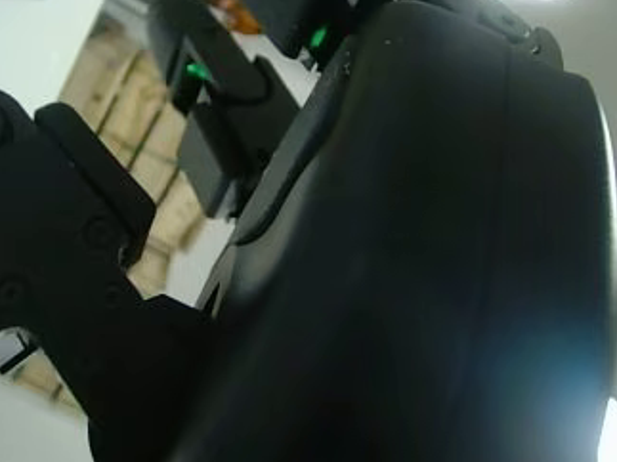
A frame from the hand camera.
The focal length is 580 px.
> depth from camera for point (x=411, y=329)
Report lengths in millimeters.
56
> depth from camera for point (x=23, y=426)
Report lengths in millimeters.
3270
> depth from camera for point (x=409, y=405)
Report lengths in millimeters.
54
> depth from camera for point (x=180, y=233)
Report lengths in millimeters.
3491
> depth from camera for point (x=161, y=126)
Report lengths in millimeters.
3161
> depth from camera for point (x=423, y=411)
Report lengths in millimeters.
55
